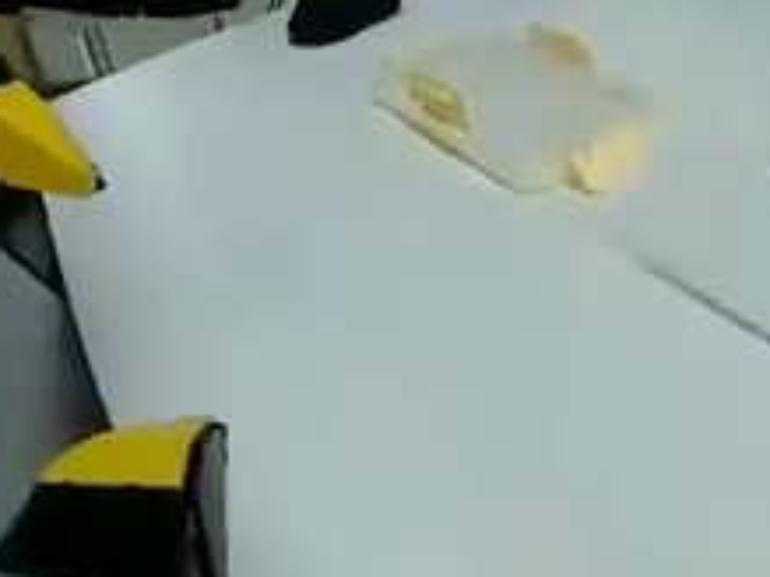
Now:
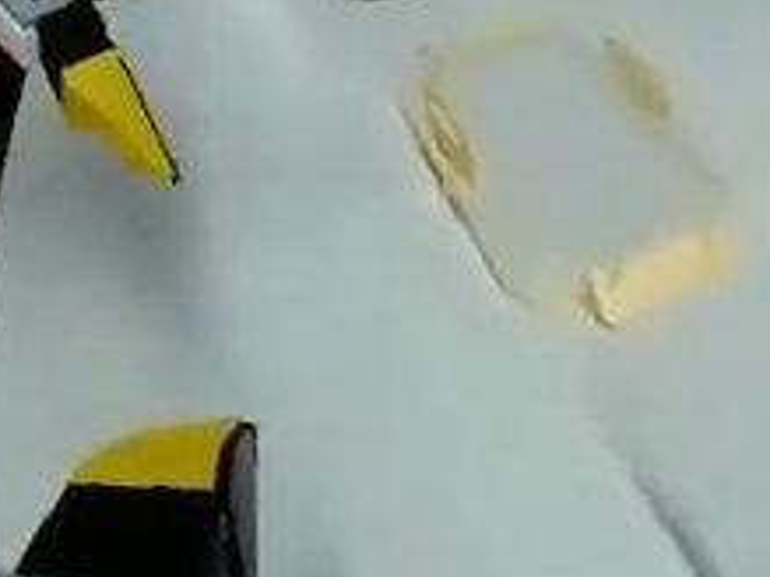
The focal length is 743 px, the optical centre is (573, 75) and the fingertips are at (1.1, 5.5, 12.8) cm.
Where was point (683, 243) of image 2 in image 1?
[630, 132]
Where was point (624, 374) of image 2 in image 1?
[613, 217]
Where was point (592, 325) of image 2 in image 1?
[579, 195]
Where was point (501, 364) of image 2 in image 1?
[526, 227]
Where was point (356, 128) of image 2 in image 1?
[348, 125]
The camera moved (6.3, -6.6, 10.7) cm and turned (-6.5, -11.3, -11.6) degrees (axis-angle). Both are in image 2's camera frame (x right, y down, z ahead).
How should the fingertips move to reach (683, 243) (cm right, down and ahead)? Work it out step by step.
Same point in image 1: (630, 132)
Lens distortion: small
Corrected for the turn = (630, 132) rotated by (6.5, 11.3, 11.6) degrees = (776, 74)
Shift in y = 74 - 243 = -169 px
Pixels from centre = 74 - 75 = -1 px
Depth = (focal length · move down - pixels from centre · move ahead) / shift = (743 · (-6.6) - (-1) · 10.7) / (-169) = (-4903.8 - (-10.7)) / (-169) = -4893.1 / (-169) = 29.0 cm
Right of the camera ≈ 4.4 cm
Down from the camera ≈ 6.7 cm
From the fingertips = (right, down, depth) - fingertips = (4.4, 6.7, 29.0) - (1.1, 5.5, 12.8) = (3.3, 1.2, 16.2) cm
Between the fingers? no
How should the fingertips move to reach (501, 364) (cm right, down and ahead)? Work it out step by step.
Same point in image 1: (526, 227)
Lens distortion: large, but it has little effect on this depth
Corrected for the turn = (526, 227) rotated by (6.5, 11.3, 11.6) degrees = (651, 144)
Shift in y = 144 - 364 = -220 px
Pixels from centre = 144 - 75 = 69 px
Depth = (focal length · move down - pixels from centre · move ahead) / shift = (743 · (-6.6) - 69 · 10.7) / (-220) = (-4903.8 - 738.3) / (-220) = -5642.1 / (-220) = 25.6 cm
Right of the camera ≈ -2.6 cm
Down from the camera ≈ 10.5 cm
From the fingertips = (right, down, depth) - fingertips = (-2.6, 10.5, 25.6) - (1.1, 5.5, 12.8) = (-3.7, 5.0, 12.8) cm
Between the fingers? no
